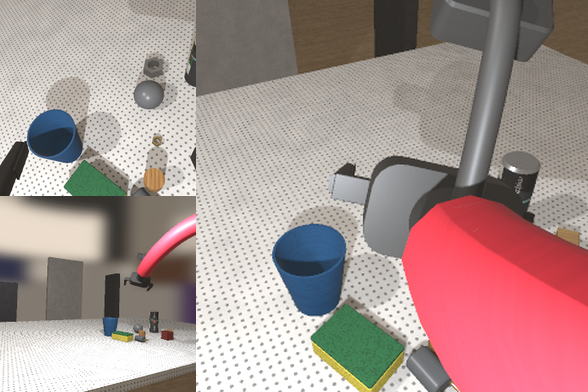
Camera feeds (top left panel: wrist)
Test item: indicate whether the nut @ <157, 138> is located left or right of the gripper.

Right

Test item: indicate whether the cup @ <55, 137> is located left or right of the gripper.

Left

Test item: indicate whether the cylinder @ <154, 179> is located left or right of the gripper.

Right

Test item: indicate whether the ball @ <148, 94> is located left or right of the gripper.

Right

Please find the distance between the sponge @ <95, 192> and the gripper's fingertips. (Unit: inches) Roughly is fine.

~9 in

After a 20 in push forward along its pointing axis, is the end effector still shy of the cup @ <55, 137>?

No

